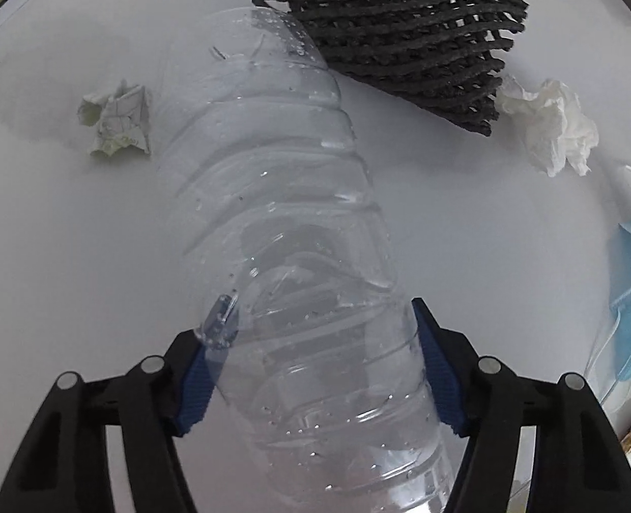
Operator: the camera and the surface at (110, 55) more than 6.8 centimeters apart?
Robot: yes
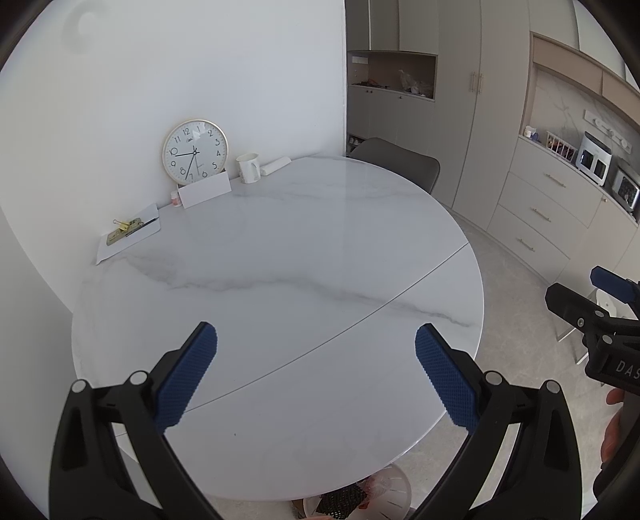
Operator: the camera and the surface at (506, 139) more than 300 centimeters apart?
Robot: no
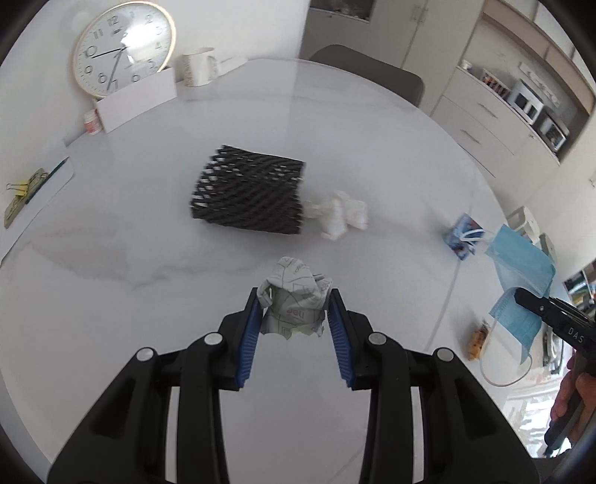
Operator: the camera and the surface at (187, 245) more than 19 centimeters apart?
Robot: yes
